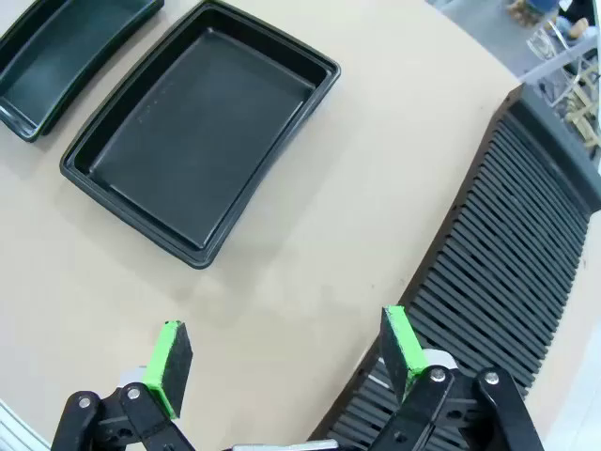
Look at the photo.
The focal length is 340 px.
From the camera, how far is the surface at (458, 44)? Answer: 320mm
Distance between the surface at (458, 44) and the surface at (181, 288) please Answer: 381mm
Relative to the camera, is the surface at (525, 277) farther off than the surface at (181, 288)? Reply YES or NO. Answer: YES
What's the range from the camera to the surface at (233, 163)? Answer: 251mm
Check if the surface at (496, 246) is closer to camera than the surface at (34, 370). Reply YES or NO. Answer: NO
What's the range from the camera to the surface at (216, 331)? Answer: 237mm
